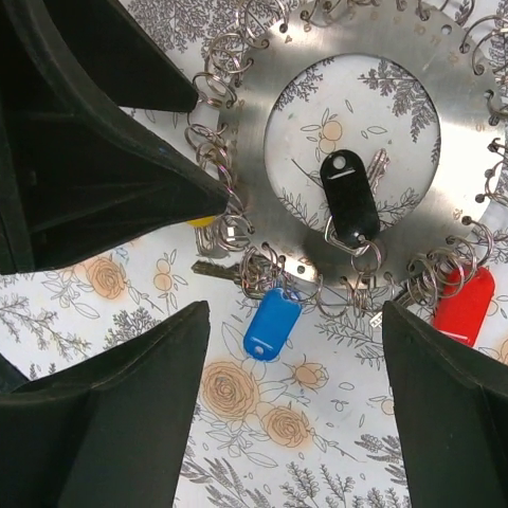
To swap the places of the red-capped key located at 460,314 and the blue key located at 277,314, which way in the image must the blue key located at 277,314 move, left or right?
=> Right
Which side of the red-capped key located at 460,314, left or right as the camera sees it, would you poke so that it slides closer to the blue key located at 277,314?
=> Right
